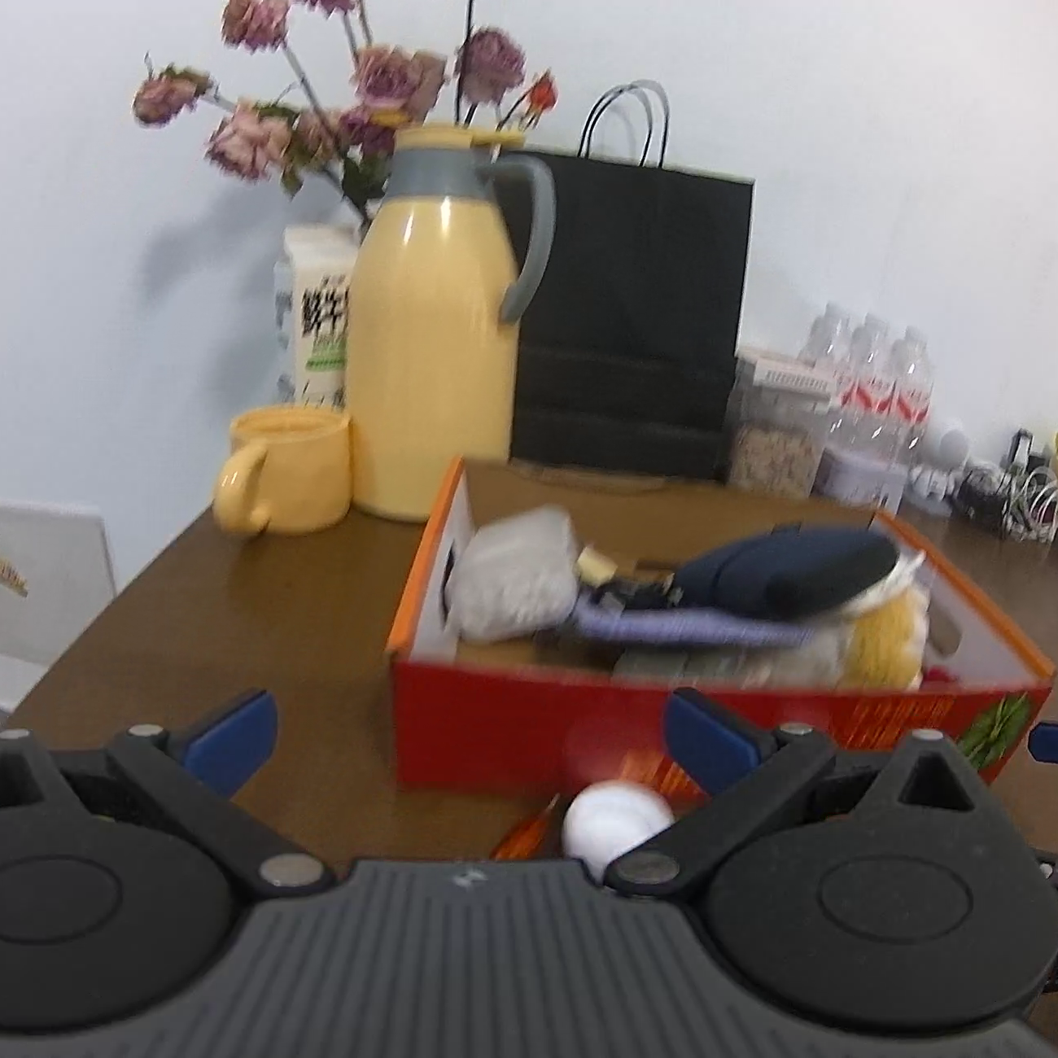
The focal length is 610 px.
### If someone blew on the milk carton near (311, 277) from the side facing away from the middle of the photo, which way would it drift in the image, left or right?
right

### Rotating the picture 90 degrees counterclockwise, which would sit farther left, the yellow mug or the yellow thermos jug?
the yellow thermos jug

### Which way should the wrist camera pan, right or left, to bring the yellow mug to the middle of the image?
left

